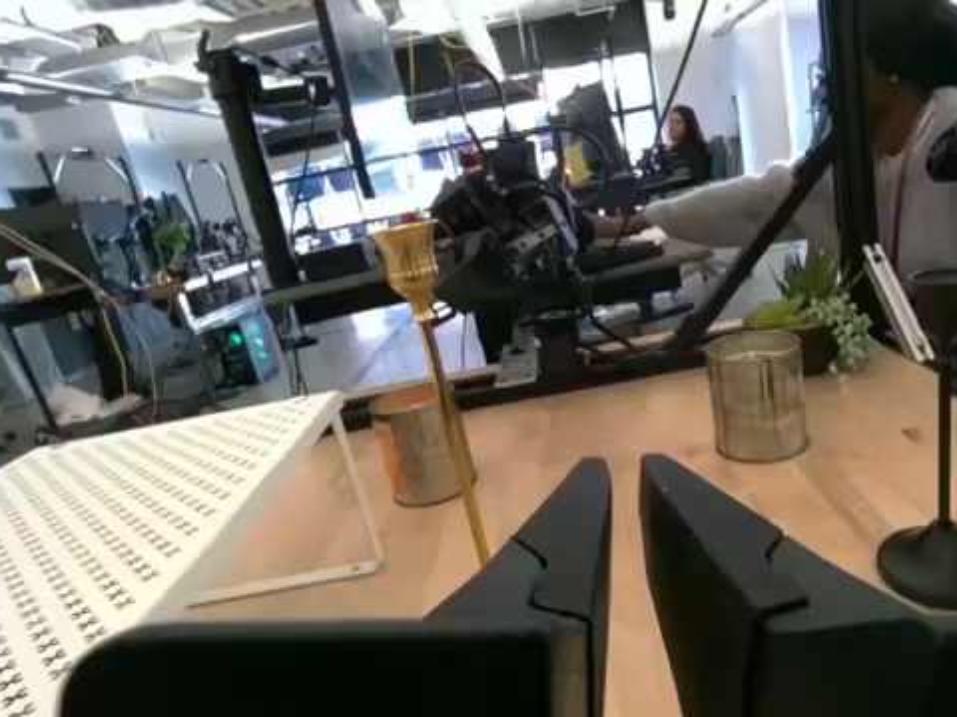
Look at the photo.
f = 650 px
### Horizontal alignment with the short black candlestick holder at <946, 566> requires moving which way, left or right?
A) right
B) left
A)

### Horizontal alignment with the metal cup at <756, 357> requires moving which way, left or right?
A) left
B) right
B)

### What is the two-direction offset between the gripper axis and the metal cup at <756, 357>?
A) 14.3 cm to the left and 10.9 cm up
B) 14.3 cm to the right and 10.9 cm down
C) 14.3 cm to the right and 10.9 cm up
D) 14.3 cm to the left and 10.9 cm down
B)

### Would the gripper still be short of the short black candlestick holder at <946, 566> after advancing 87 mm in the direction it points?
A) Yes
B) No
A)

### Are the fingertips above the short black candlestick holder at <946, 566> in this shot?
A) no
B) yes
B)

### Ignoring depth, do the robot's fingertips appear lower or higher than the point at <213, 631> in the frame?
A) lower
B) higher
B)

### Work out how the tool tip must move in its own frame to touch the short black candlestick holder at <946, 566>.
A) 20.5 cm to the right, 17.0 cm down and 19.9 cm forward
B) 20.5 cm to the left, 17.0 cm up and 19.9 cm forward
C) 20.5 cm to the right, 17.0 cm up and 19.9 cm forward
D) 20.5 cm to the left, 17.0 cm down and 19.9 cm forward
A)

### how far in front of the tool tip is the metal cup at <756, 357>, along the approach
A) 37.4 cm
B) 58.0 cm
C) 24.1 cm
A)

